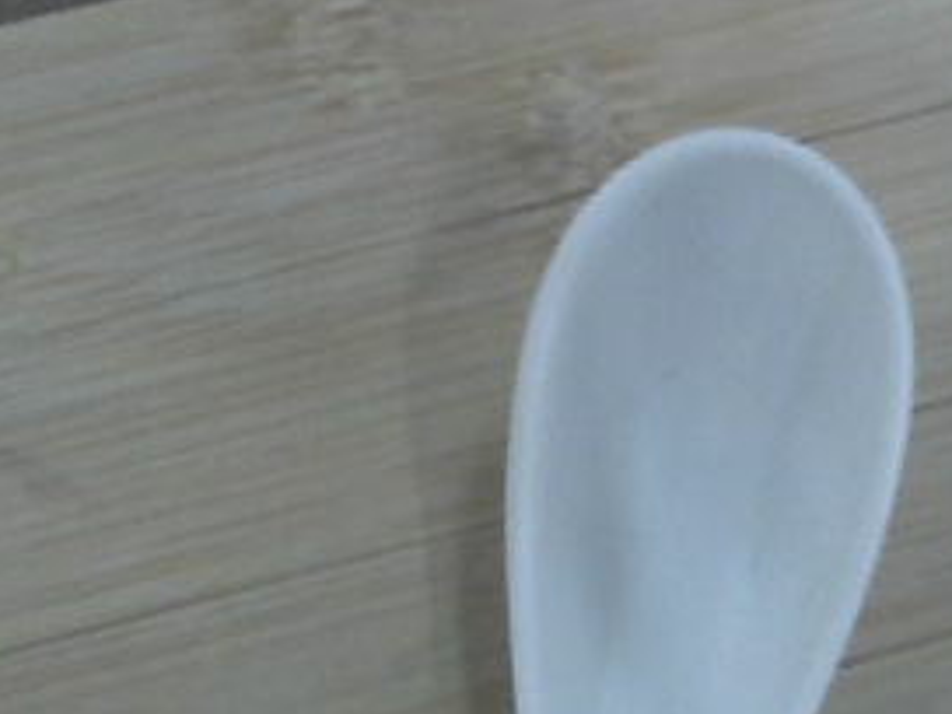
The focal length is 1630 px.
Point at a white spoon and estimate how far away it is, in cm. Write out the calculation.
Pixel: (712, 404)
Edges: (509, 610), (843, 641)
Size in pixels = sqrt((843 - 509)^2 + (641 - 610)^2) = 335 px
Actual size: about 3.1 cm
Distance from the camera = focal length * actual size / size in pixels = 1630 * 3.1 / 335 = 15.1 cm
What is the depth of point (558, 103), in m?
0.167
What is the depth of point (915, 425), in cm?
16.3
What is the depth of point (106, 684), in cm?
15.1
